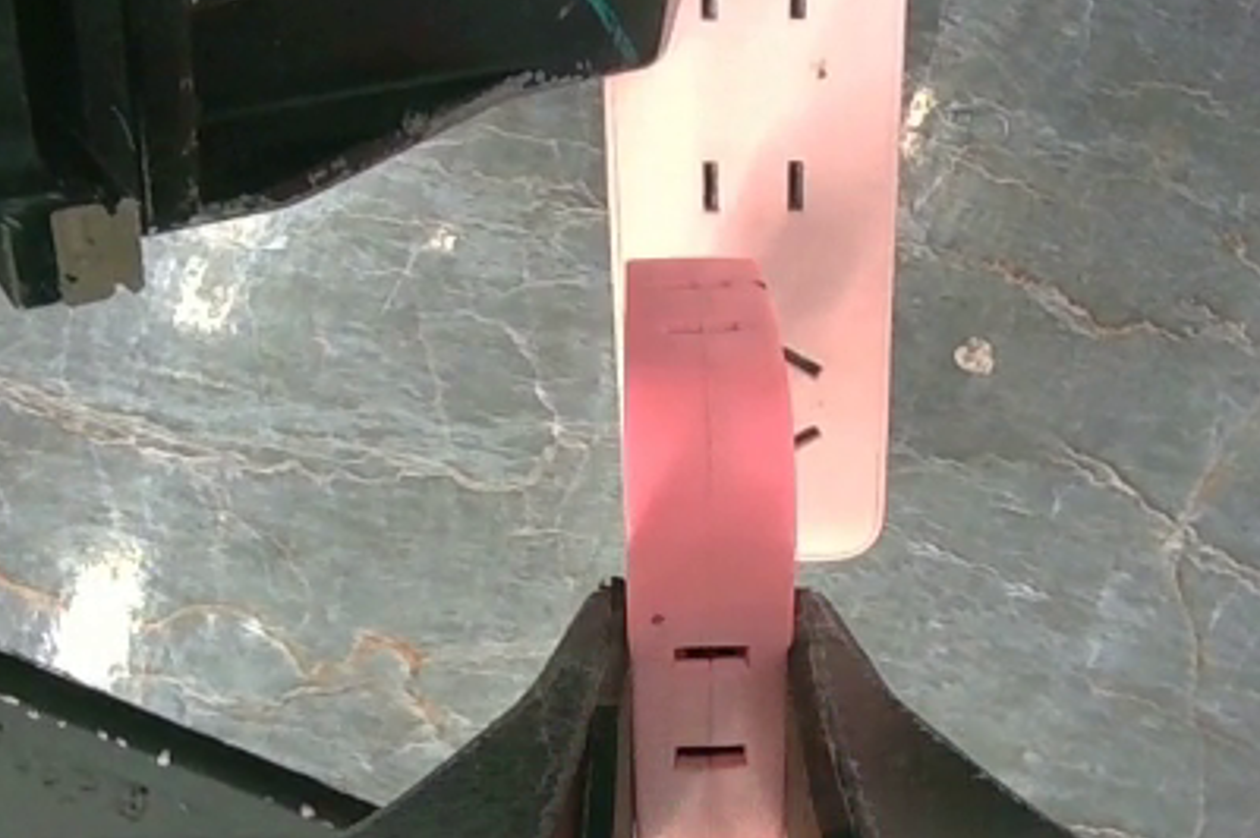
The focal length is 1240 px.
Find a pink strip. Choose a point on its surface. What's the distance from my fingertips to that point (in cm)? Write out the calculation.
Where the fingertips would meet: pixel (716, 622), depth ≈ 14.9 cm
Pink strip: pixel (707, 370), depth ≈ 12.3 cm
Forward = object depth - fingertip depth = 12.3 - 14.9 = -2.6 cm
Right of the fingertips ≈ -0.1 cm
Down from the fingertips ≈ -2.9 cm
Distance = √(forward² + right² + down²) = √((-2.6)² + (-0.1)² + (-2.9)²) = 3.9 cm
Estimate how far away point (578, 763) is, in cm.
9.2
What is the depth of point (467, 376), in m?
0.228
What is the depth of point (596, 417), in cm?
23.1
